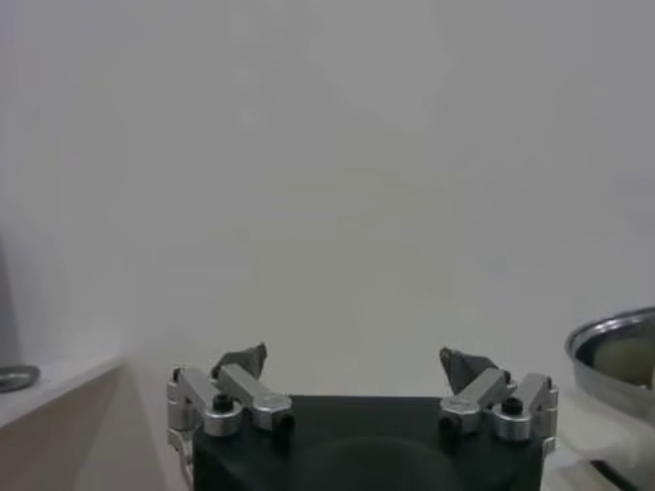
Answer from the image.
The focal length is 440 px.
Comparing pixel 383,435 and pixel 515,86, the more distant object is pixel 515,86.
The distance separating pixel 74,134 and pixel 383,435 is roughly 72.9 cm.
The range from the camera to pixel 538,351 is 64.7 cm.
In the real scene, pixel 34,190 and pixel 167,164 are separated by 22.3 cm, point to point.
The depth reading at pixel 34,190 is 70.3 cm.
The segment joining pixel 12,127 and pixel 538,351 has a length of 88.7 cm.
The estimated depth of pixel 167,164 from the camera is 68.3 cm.
